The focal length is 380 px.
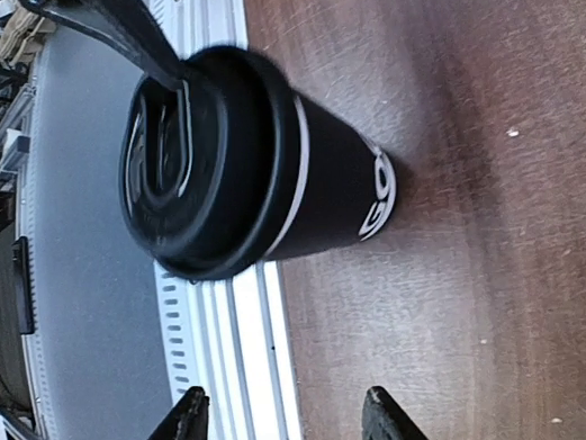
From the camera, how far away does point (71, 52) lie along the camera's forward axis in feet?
1.59

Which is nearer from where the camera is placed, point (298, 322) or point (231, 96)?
point (231, 96)

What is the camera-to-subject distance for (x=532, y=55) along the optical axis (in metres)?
0.16

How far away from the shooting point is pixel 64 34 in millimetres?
522

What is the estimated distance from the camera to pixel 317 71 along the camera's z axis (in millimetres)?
238

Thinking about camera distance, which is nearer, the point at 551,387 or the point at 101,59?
the point at 551,387

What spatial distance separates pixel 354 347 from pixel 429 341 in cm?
4.4

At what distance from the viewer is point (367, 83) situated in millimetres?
218

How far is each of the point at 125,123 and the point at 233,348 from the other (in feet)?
0.83

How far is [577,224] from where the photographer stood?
15.0cm

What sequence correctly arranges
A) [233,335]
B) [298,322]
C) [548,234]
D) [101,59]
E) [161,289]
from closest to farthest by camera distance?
1. [548,234]
2. [298,322]
3. [233,335]
4. [161,289]
5. [101,59]

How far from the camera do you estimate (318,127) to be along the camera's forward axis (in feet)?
0.42

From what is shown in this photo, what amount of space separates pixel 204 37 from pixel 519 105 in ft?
0.85

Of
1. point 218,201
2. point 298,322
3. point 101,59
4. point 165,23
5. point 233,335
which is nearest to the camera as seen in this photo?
point 218,201

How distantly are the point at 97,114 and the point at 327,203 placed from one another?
0.38 meters

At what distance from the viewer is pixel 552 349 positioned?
15.2 centimetres

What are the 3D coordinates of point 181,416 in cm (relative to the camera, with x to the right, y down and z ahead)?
(-2.5, 4.5, 7.6)

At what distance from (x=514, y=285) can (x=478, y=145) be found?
0.07m

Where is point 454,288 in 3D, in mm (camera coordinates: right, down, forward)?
(84, 36, 184)

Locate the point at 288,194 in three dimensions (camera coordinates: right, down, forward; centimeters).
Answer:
(-0.1, -0.8, 11.5)

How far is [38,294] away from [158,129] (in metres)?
0.51

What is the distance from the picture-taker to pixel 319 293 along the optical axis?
0.23 metres

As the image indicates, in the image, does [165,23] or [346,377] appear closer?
[346,377]
